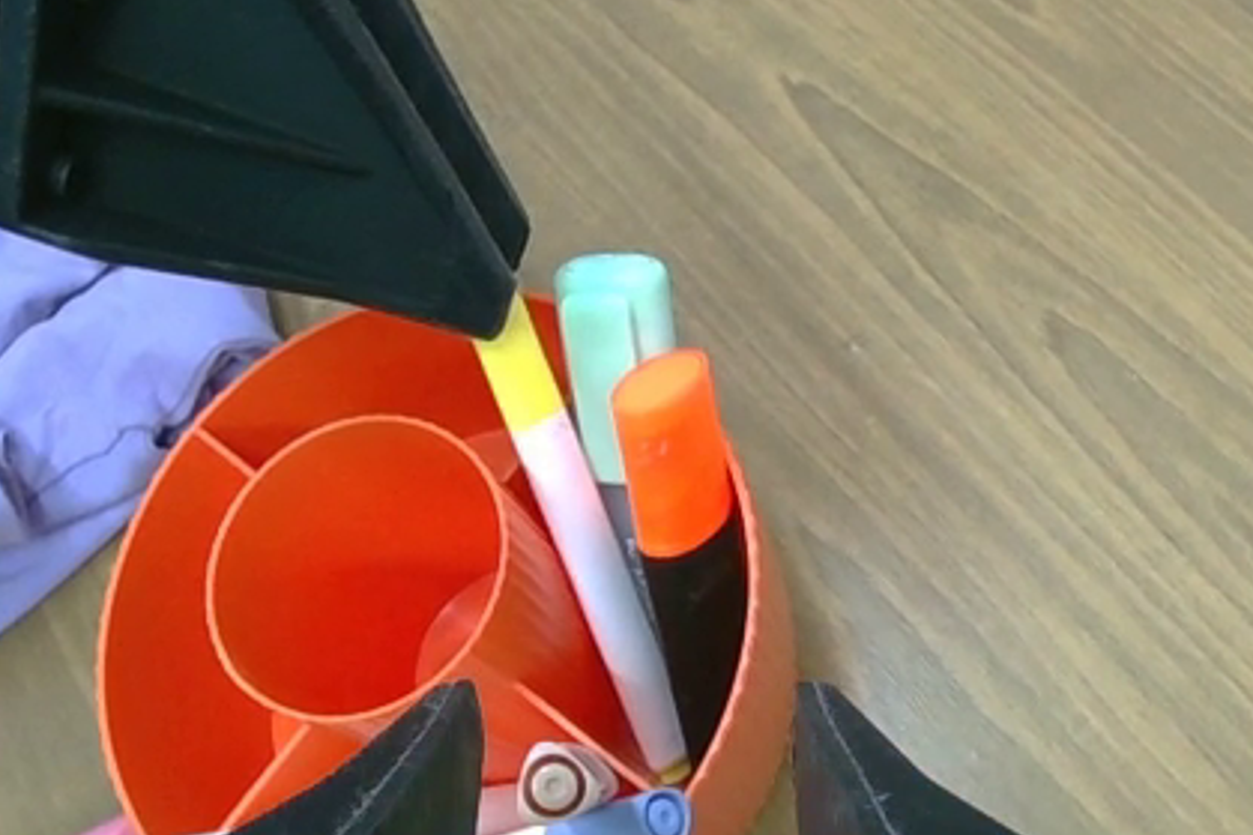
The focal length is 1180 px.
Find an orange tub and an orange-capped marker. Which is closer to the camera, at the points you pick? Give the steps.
Orange tub: pixel (198, 752), depth ≈ 27.8 cm
Orange-capped marker: pixel (668, 429), depth ≈ 21.8 cm
Comparison: 21.8 < 27.8
Answer: orange-capped marker
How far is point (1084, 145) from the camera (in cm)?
35.3
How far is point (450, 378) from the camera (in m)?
0.293
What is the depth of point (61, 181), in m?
0.183
